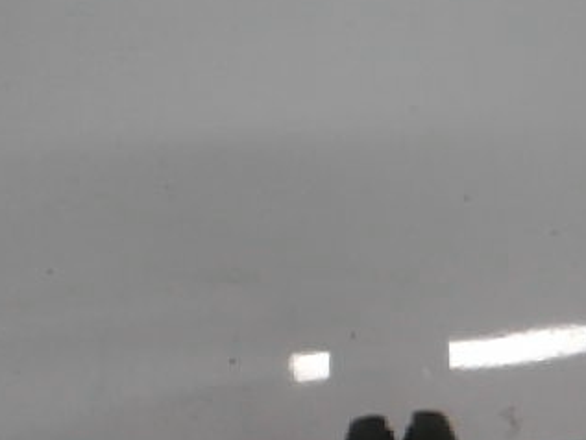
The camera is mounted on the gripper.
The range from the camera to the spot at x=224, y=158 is 16.8 centimeters.
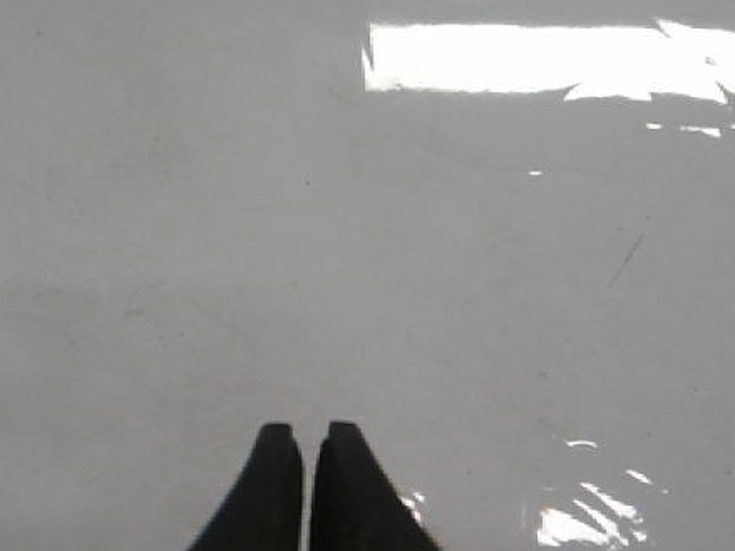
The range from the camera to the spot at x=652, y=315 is 22.0 centimeters.
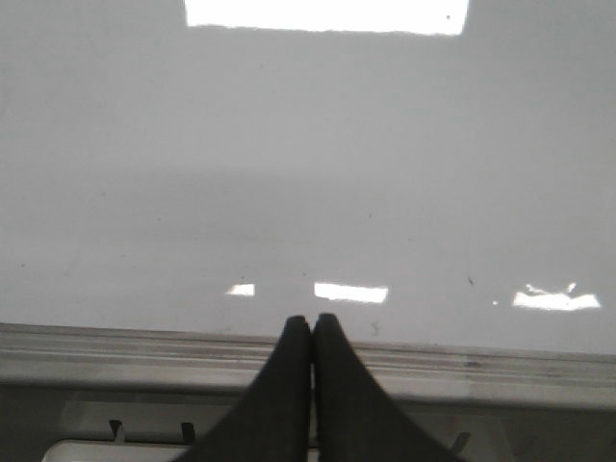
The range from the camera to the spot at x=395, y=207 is 17.3 centimeters.
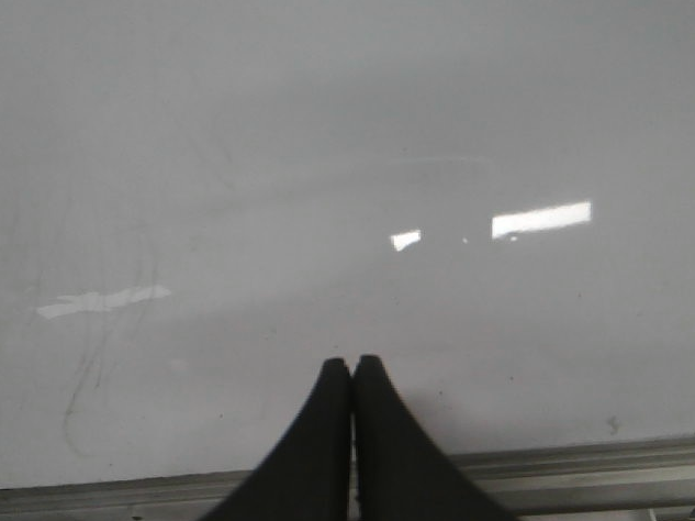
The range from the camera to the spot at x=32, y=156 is 19.1 centimeters.
